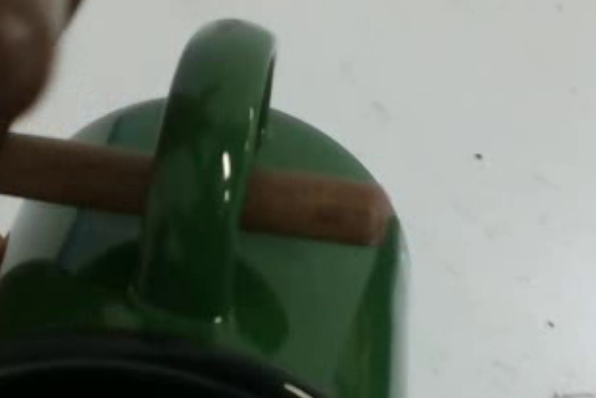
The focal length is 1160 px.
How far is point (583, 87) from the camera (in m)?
0.51
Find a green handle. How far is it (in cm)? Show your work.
Position in the image: (214, 118)
Opposite edges: (154, 157), (248, 176)
Size in the image = sqrt((248 - 154)**2 + (176 - 157)**2) = 96 px
Real size ~ 1.3 cm
Depth = focal length * real size / size in the image = 1160 * 1.3 / 96 = 15.7 cm
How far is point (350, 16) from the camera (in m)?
0.45
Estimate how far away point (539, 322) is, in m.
0.43
